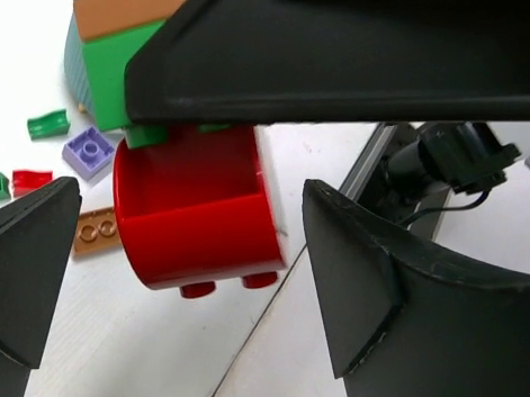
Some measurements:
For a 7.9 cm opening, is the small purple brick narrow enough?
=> Yes.
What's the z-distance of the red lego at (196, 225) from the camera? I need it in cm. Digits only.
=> 9
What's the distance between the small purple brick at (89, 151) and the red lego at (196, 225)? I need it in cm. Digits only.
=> 31
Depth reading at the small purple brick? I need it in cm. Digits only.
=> 38
